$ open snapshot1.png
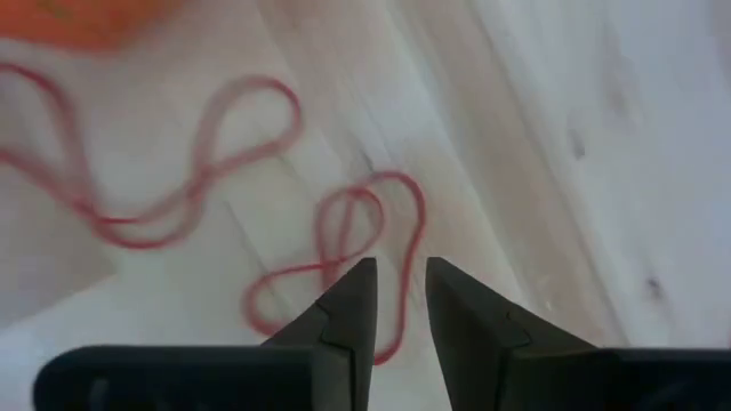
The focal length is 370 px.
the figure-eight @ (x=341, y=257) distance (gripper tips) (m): 0.041
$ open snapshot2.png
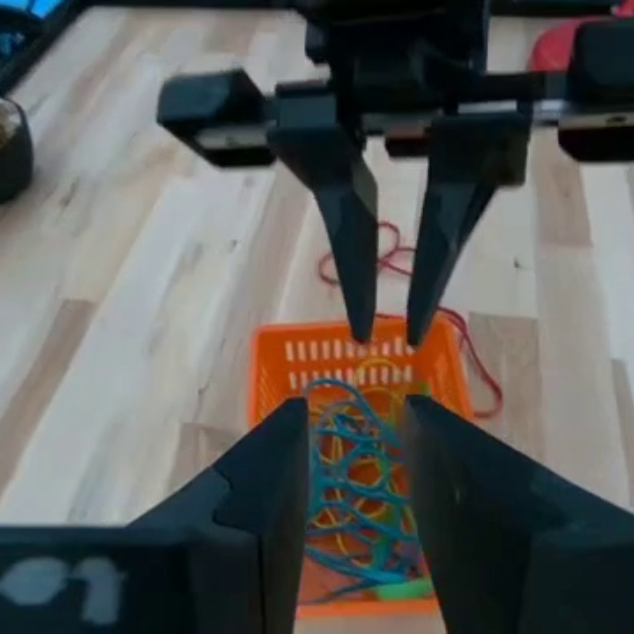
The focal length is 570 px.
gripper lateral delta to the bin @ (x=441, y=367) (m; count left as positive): -0.065
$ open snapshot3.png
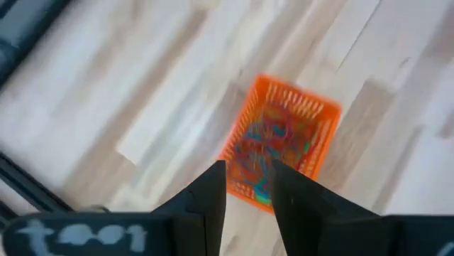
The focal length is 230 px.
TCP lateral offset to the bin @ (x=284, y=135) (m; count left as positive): -0.064
